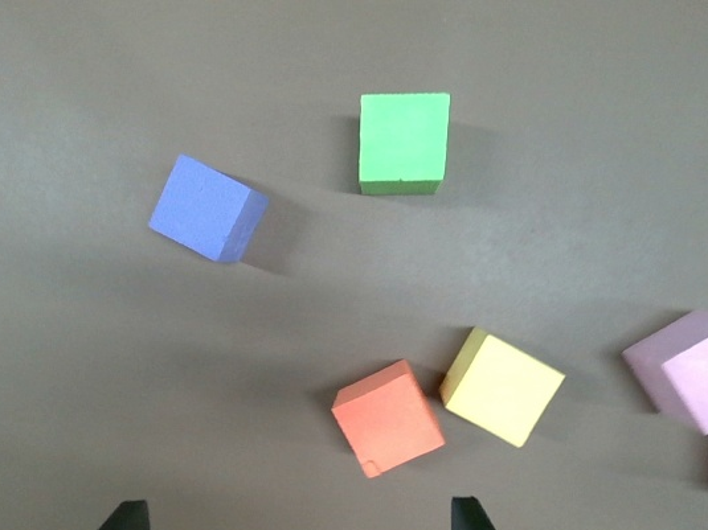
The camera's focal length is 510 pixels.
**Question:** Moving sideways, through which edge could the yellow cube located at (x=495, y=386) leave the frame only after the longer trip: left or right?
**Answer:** left

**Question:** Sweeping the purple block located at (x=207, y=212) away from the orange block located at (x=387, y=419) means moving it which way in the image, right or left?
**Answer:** left

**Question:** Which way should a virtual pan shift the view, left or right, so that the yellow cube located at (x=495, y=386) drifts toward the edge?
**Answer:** left

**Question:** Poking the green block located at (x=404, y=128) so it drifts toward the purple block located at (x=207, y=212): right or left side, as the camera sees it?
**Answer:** right

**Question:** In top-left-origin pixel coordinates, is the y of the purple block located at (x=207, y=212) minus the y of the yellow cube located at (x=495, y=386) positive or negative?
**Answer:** negative

